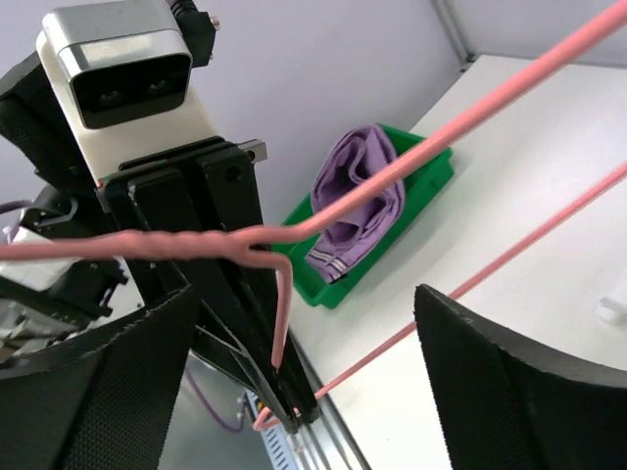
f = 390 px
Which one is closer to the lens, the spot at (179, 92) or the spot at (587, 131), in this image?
the spot at (179, 92)
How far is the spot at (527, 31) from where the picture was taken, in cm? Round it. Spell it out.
seventy-two centimetres
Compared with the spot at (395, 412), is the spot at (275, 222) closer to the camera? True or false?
false
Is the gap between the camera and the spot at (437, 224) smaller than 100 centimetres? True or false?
true
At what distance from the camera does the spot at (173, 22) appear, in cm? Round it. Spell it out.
thirteen centimetres
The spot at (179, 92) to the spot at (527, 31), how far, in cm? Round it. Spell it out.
seventy-nine centimetres
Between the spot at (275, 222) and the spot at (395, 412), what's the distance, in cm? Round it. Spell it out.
fifty centimetres
